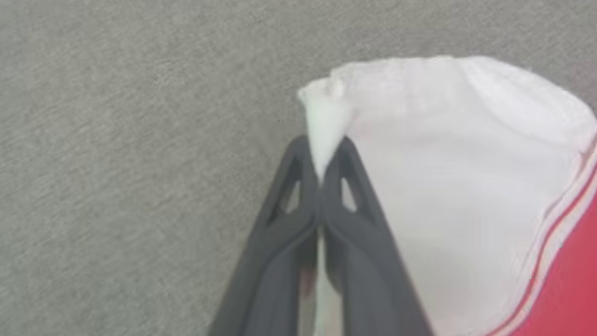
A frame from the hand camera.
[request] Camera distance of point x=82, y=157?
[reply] 236 millimeters
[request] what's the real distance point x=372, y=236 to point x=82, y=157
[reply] 196 millimeters
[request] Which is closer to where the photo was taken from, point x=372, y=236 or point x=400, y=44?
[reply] point x=372, y=236
